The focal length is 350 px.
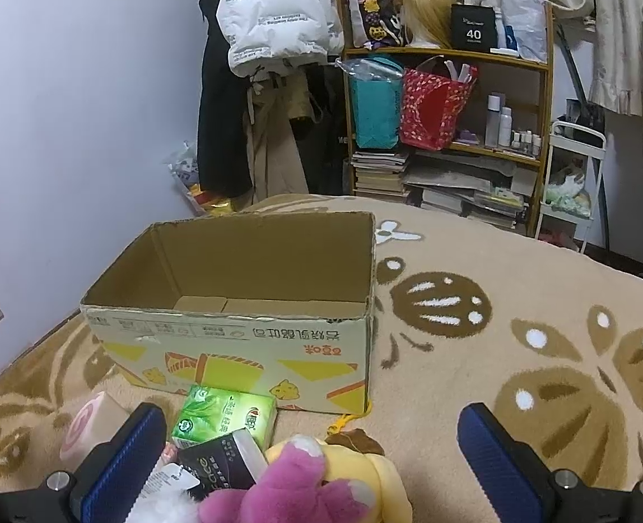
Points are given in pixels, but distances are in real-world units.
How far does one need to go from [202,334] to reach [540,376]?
0.306 meters

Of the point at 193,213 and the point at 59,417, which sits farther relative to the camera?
the point at 193,213

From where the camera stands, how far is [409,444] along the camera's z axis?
0.238 meters

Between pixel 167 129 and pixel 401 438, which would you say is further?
pixel 167 129

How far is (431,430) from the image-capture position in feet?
0.806

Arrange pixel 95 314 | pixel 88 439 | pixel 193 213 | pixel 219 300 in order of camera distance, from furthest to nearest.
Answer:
1. pixel 193 213
2. pixel 219 300
3. pixel 95 314
4. pixel 88 439

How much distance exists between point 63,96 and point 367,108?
1014 mm

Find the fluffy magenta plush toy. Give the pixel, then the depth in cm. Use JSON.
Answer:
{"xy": [275, 522], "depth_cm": 14.1}

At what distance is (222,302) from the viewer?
397 millimetres

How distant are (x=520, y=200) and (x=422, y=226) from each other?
75.1 cm

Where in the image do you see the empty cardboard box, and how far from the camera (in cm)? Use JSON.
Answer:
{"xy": [234, 334], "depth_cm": 22.4}

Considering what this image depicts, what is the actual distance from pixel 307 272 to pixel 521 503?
320 mm

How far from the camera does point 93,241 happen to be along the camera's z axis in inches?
41.12

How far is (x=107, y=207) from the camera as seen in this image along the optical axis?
1061 millimetres

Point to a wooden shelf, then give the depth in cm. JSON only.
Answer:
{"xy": [493, 152], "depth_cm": 99.0}

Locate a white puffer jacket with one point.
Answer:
[276, 6]

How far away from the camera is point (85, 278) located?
1.042 m

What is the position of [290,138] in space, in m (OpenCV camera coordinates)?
(-0.107, -0.447, 1.193)

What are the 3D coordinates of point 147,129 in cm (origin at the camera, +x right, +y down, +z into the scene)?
(-63.6, -51.1, 110.5)

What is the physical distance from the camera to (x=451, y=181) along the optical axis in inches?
44.61

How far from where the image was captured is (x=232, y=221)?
34.3cm

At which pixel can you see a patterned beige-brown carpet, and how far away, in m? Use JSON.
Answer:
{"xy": [565, 325], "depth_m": 0.325}
